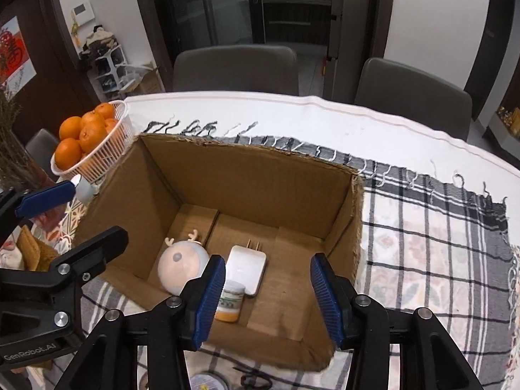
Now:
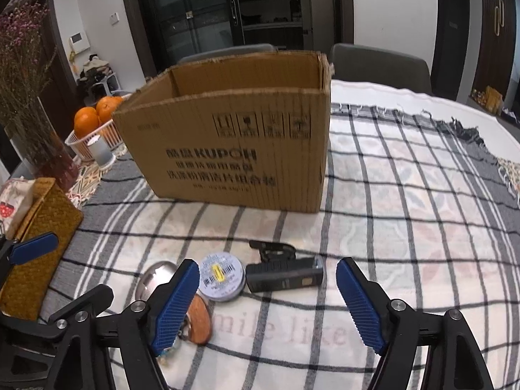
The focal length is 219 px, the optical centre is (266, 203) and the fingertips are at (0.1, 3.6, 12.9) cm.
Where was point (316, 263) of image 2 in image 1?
out of view
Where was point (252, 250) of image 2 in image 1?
[235, 371]
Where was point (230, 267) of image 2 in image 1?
[215, 389]
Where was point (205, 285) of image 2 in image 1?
out of view
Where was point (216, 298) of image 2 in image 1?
out of view
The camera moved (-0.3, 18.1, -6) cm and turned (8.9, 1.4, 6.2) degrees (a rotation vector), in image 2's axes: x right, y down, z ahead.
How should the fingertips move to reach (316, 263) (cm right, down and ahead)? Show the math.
In image 1: out of view, so can't triangulate
Depth by eye ≈ 18.6 cm
Right of the camera ≈ 4.4 cm
Down from the camera ≈ 5.4 cm
From the fingertips = (right, down, depth) - fingertips = (4.4, 5.4, 18.6) - (0.1, 3.6, 12.9) = (4.3, 1.8, 5.7) cm
Would the fingertips close on that exact spot? no
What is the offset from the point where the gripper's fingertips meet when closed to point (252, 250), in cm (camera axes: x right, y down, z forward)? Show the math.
In image 1: (235, 371)
Lens distortion: too large to triangulate
Depth by eye ≈ 23.1 cm
Right of the camera = (x - centre x) × depth / focal length = (252 - 266) × 23.1 / 219 = -1.5 cm
Down from the camera = (y - centre y) × depth / focal length = (250 - 203) × 23.1 / 219 = 5.0 cm
From the fingertips = (right, down, depth) - fingertips = (-1.5, 5.0, 23.1) - (0.1, 3.6, 12.9) = (-1.6, 1.4, 10.2) cm
Would the fingertips close on that exact spot? no
